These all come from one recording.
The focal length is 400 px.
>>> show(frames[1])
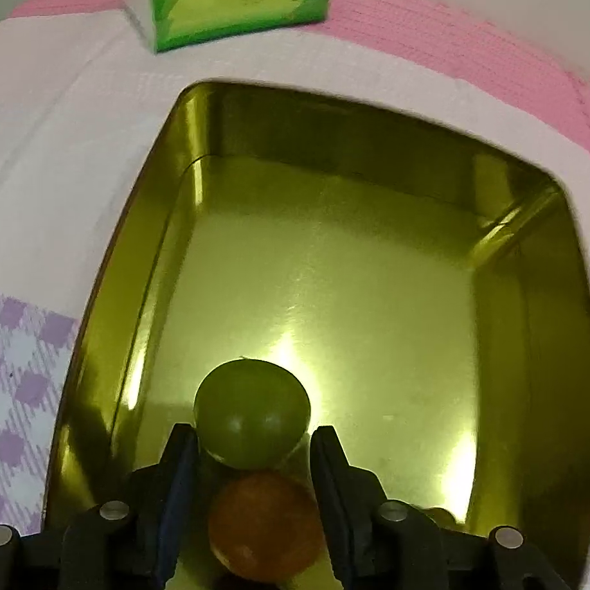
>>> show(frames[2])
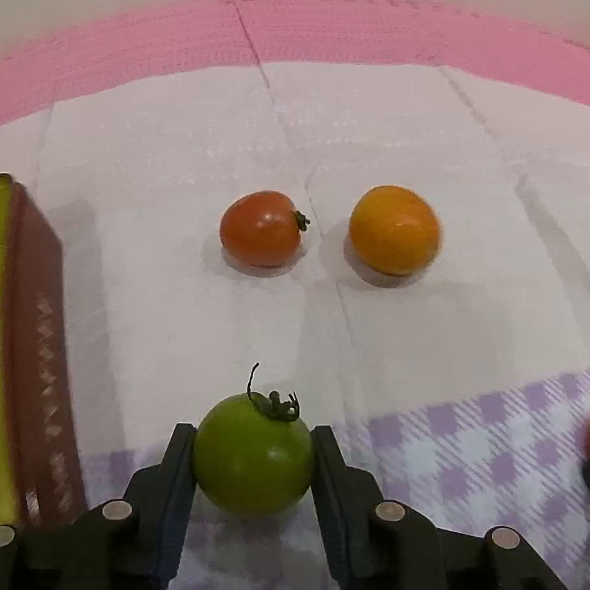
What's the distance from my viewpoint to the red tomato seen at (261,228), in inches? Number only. 5.9
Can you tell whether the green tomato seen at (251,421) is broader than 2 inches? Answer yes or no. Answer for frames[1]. No
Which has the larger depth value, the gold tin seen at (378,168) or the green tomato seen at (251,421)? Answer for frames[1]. gold tin
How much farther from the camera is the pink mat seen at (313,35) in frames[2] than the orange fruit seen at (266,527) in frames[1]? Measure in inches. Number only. 5.9
